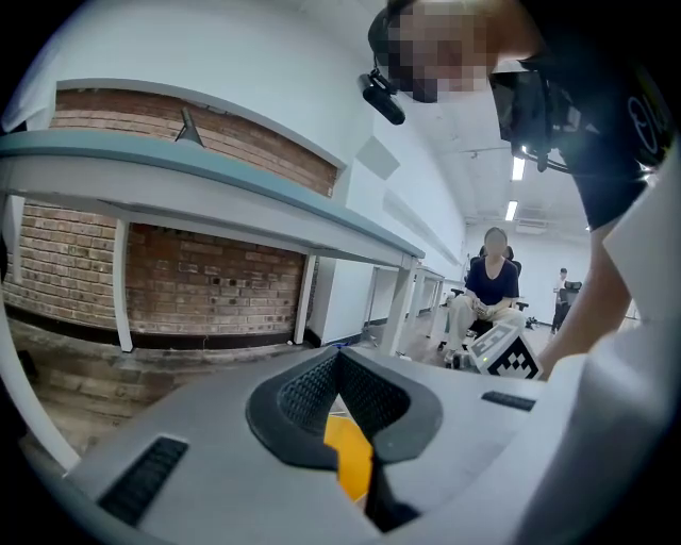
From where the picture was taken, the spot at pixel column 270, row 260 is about ninety-five centimetres away.
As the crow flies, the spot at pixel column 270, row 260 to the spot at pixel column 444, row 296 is four hundred seventy-seven centimetres.
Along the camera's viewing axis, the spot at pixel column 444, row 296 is four hundred eleven centimetres out.
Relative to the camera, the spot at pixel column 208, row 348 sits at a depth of seventy-four centimetres.
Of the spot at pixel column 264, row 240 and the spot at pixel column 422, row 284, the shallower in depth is the spot at pixel column 264, row 240.
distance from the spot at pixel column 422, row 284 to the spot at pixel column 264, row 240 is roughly one hundred sixteen centimetres
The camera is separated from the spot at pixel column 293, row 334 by one hundred ten centimetres.
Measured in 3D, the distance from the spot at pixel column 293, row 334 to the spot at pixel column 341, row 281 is fifty-three centimetres.
